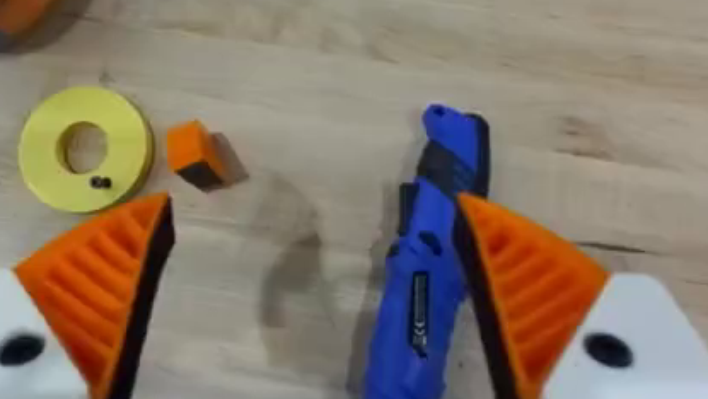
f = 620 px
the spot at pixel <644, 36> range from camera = 0.45 meters.
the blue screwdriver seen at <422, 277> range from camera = 0.38 meters.
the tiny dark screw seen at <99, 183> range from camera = 0.40 meters.
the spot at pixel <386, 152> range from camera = 0.43 meters.
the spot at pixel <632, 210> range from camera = 0.44 meters.
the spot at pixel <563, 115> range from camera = 0.44 meters.
